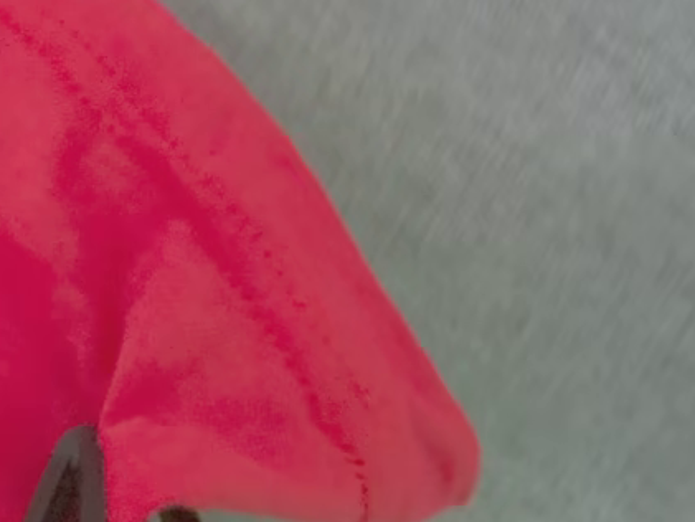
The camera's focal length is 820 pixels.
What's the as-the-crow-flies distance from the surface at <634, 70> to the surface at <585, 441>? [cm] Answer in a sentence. Going straight from the surface at <634, 70> to the surface at <585, 441> covers 6.5 centimeters.
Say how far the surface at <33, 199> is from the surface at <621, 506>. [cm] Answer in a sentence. The direct distance between the surface at <33, 199> and the surface at <621, 506> works out to 11.3 centimeters.
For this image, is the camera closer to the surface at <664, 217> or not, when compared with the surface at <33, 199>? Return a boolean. false
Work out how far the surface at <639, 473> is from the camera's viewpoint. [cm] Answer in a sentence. The surface at <639, 473> lies at roughly 15.7 centimeters from the camera.
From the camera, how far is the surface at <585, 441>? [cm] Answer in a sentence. Measured from the camera, the surface at <585, 441> is 15.3 centimeters away.
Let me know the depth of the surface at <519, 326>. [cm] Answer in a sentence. As far as I can tell, the surface at <519, 326> is 14.9 centimeters from the camera.
